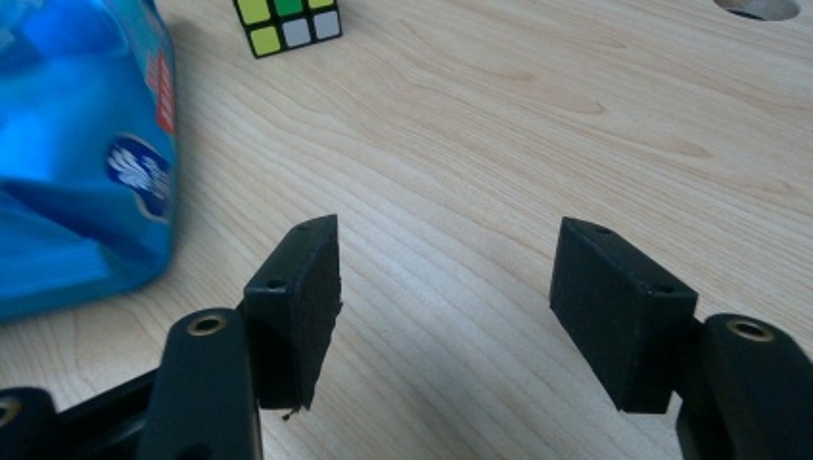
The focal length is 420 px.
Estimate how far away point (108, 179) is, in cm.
13.9
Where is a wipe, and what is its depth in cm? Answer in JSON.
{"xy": [106, 108], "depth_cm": 15.4}
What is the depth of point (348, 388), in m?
0.131
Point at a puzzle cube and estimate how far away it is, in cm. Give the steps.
Position in the image: (286, 23)
Opposite edges: (244, 28), (340, 28)
Size in pixels = 340 - 244 = 96 px
Physical size ~ 5.5 cm
Distance from the camera = focal length * physical size / size in pixels = 420 * 5.5 / 96 = 24.1 cm
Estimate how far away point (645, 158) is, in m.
0.188
